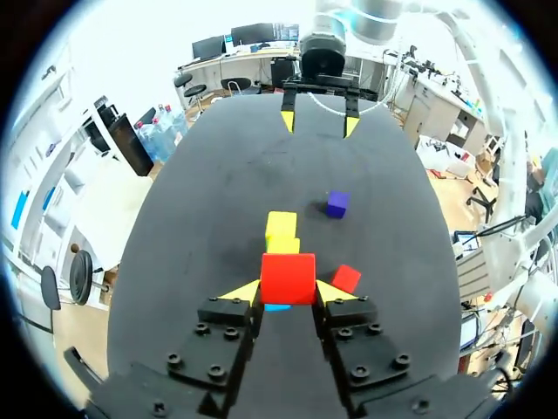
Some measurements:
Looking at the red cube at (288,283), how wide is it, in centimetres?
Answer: roughly 3.1 centimetres
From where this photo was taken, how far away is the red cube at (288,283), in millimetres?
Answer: roughly 97 millimetres
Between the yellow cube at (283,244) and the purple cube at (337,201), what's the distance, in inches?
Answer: roughly 5.5 inches
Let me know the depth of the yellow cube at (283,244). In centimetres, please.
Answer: roughly 18.5 centimetres
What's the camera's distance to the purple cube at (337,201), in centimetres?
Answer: roughly 28.6 centimetres
